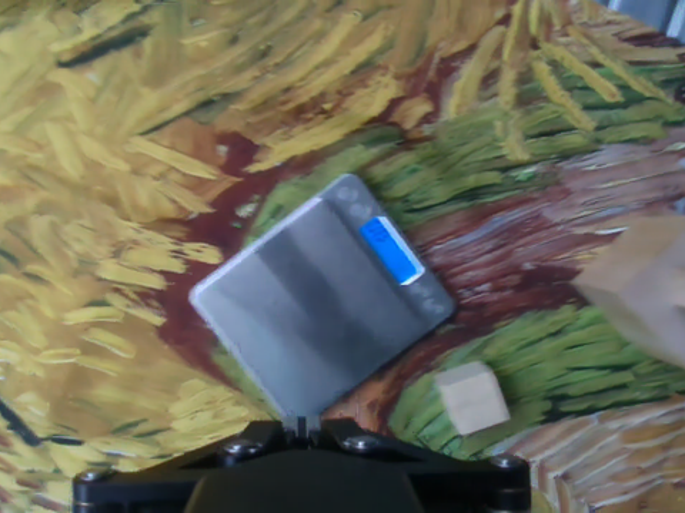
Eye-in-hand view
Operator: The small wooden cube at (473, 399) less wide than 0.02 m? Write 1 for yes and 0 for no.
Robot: 0
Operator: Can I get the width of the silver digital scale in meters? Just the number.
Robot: 0.123
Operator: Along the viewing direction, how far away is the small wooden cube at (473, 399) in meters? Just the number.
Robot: 0.372
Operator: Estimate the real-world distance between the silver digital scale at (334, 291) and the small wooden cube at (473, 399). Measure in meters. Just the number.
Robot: 0.101
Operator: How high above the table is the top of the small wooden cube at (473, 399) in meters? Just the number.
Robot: 0.027
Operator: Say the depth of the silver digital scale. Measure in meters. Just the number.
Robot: 0.383
